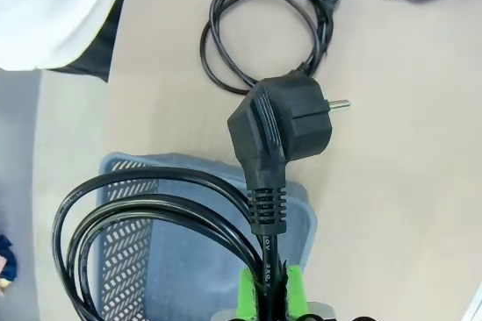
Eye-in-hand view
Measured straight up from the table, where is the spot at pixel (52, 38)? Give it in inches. 2.5
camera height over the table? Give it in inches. 15.4
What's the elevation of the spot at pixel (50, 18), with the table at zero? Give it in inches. 3.4
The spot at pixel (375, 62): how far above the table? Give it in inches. 0.0
